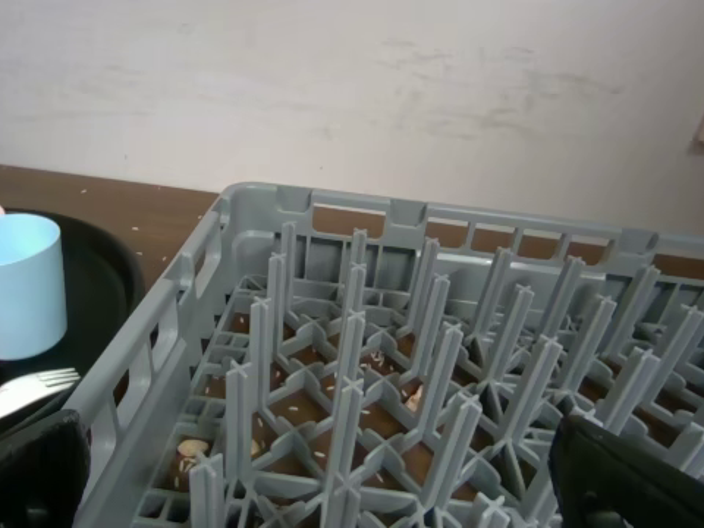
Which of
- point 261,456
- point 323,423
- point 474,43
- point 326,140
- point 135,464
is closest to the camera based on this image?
point 135,464

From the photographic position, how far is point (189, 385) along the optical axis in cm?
29.1

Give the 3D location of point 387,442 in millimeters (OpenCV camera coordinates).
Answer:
(21, 106, 285)

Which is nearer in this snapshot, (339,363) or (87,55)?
(339,363)

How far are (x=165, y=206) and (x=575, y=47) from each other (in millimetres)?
500

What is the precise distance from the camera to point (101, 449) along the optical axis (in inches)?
7.68

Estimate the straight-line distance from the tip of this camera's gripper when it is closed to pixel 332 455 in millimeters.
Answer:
157

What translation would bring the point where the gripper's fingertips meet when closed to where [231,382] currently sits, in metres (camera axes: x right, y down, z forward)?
(-0.048, 0.020, 0.123)

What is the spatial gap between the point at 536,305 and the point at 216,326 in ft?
0.914

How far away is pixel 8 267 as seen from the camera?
277 mm

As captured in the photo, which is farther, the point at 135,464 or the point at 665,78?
the point at 665,78

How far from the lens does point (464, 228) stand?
1.494ft

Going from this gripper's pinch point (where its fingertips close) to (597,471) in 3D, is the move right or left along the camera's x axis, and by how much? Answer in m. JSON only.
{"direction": "right", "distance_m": 0.050}

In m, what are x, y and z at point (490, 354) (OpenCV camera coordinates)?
(0.097, 0.064, 0.345)

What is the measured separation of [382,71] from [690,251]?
1.159 feet

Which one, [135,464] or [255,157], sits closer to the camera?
[135,464]

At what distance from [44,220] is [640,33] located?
595 mm

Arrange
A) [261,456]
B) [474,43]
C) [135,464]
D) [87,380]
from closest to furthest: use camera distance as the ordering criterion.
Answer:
[87,380] → [135,464] → [261,456] → [474,43]

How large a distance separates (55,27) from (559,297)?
0.628 m

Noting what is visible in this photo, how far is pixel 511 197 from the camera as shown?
0.617m

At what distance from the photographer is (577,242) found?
0.594m

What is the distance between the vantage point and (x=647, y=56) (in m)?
0.531

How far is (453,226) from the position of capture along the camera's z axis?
45.3 centimetres

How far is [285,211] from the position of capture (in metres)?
0.406

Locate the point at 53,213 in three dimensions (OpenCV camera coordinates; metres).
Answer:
(-0.346, -0.059, 0.522)

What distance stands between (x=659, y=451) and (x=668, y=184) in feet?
1.312

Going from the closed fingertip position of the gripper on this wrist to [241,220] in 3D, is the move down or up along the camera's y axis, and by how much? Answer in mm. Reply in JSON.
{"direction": "up", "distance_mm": 72}
